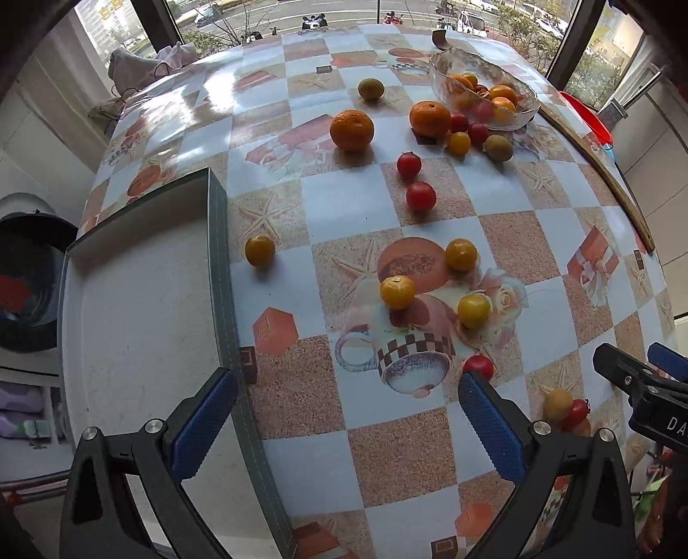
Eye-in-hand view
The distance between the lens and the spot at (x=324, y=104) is 226 mm.
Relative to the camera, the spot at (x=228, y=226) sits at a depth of 192 mm.
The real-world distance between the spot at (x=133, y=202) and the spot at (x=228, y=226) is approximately 99 mm.
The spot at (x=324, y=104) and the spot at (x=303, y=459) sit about 316 mm from each other.
